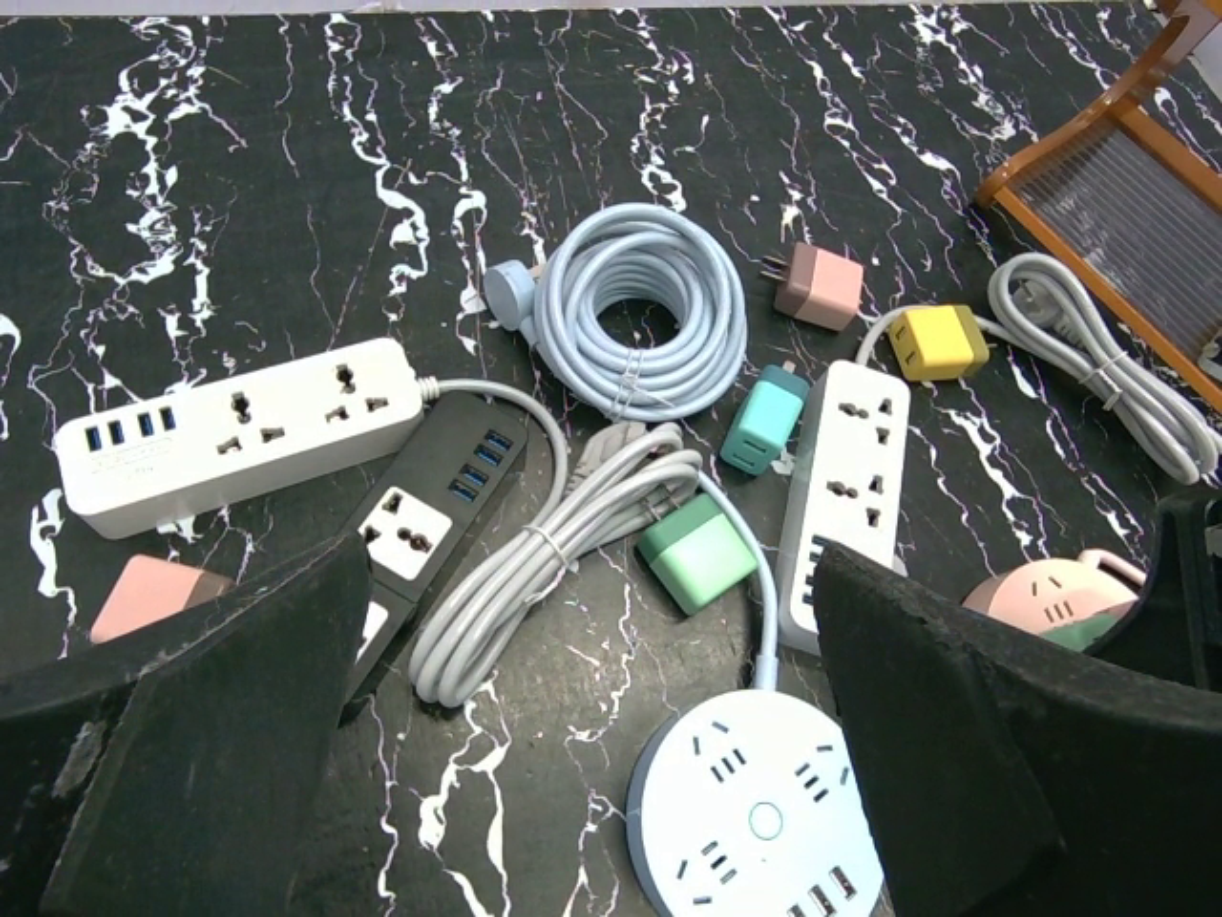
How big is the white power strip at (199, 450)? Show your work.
Actual span ≈ 15.8 cm
Edge pixels: (65, 487), (420, 391)
Span in pixels = √((420 - 65)² + (487 - 391)²) = 368 px
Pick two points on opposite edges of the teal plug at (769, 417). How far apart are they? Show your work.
Actual span ≈ 2.7 cm
Edge pixels: (744, 405), (792, 429)
Span in pixels = √((792 - 744)² + (429 - 405)²) = 54 px
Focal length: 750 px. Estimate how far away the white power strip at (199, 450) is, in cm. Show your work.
Distance = focal length · actual span / span in pixels = 750 · 15.8 / 368 = 32.2 cm
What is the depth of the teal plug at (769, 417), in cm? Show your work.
Distance = focal length · actual span / span in pixels = 750 · 2.7 / 54 = 37.5 cm
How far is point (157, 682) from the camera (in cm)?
8.0
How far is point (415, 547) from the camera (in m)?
0.334
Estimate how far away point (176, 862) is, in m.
0.083
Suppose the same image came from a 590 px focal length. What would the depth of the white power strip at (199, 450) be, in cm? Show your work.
Distance = focal length · actual span / span in pixels = 590 · 15.8 / 368 = 25.3 cm
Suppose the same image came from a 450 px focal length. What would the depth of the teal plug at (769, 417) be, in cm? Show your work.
Distance = focal length · actual span / span in pixels = 450 · 2.7 / 54 = 22.5 cm
